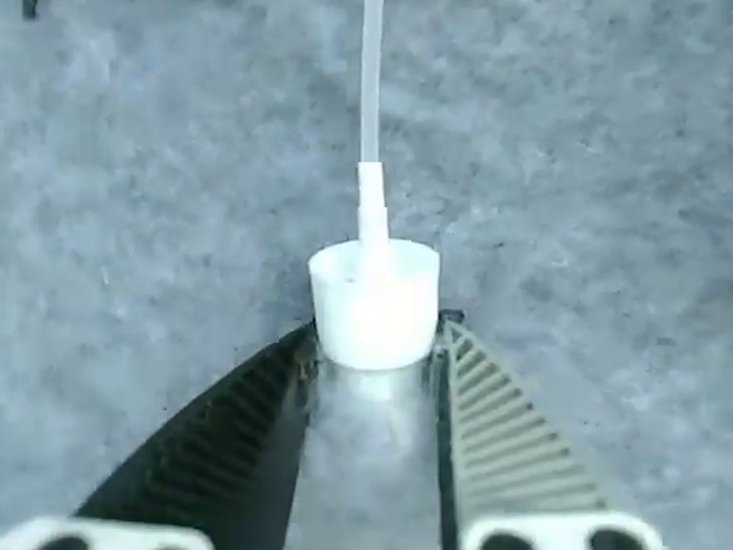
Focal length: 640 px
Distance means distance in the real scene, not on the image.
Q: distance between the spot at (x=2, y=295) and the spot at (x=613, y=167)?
Straight line: 0.123 meters.

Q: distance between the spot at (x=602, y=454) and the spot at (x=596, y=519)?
Straight line: 0.066 meters.

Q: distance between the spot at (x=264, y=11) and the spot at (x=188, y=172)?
Straight line: 0.033 meters.

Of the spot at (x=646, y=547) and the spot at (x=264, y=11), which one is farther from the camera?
Farther: the spot at (x=264, y=11)

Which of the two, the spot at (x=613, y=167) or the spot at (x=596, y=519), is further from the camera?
The spot at (x=613, y=167) is farther.

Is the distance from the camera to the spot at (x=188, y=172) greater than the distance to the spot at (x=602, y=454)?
no

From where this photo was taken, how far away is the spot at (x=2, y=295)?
Maybe 0.129 meters.

